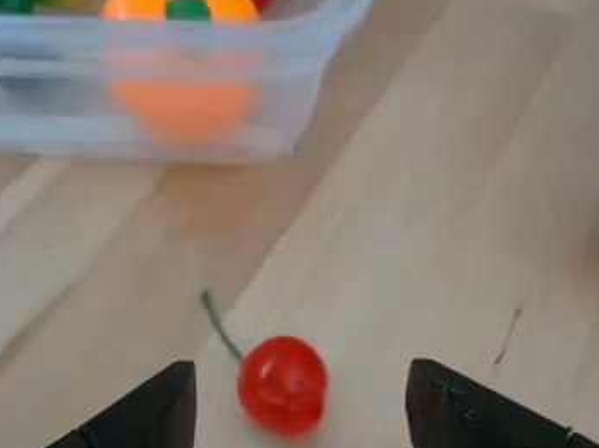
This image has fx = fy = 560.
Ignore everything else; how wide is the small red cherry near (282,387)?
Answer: 2.2 centimeters
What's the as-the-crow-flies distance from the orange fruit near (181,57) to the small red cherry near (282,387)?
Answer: 8.1 centimeters
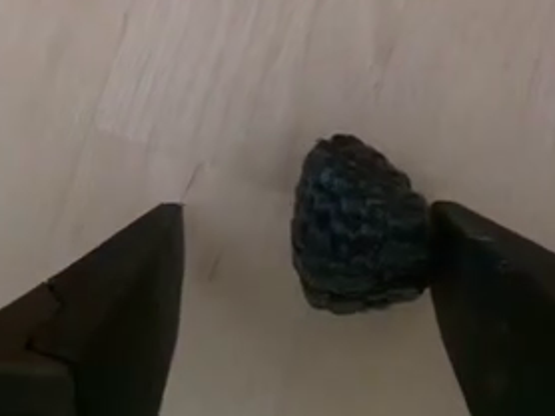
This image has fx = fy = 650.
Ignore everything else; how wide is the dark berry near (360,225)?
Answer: 2.0 centimeters
